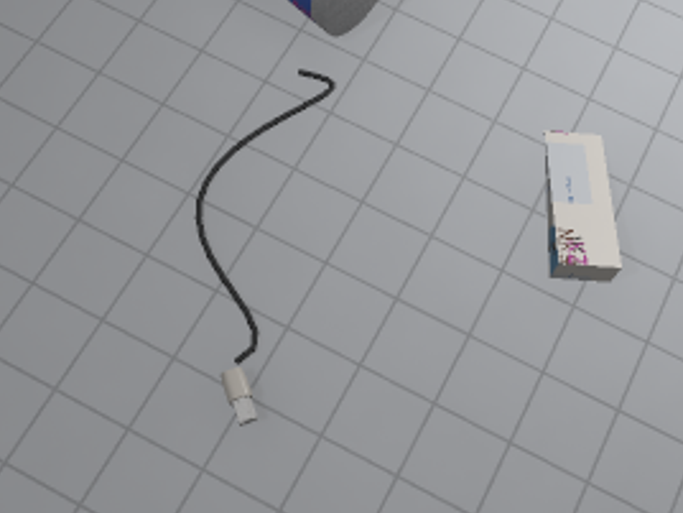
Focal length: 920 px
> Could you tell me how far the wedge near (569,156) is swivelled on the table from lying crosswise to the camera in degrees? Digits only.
87
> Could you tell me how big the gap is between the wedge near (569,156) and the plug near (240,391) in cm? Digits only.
22
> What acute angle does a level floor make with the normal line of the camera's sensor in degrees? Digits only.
64
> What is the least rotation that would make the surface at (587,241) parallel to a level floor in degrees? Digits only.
11
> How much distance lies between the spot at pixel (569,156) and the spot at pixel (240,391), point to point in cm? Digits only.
30
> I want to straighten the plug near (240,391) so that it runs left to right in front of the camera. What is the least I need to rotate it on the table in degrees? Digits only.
69
